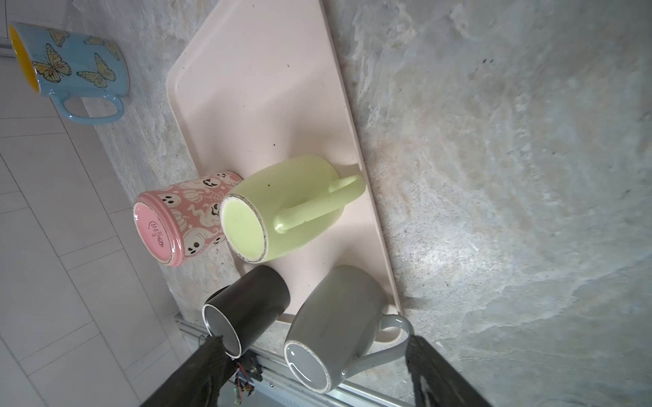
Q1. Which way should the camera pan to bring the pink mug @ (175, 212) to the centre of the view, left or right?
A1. Left

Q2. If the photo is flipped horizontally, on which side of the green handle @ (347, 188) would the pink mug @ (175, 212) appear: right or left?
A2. Right

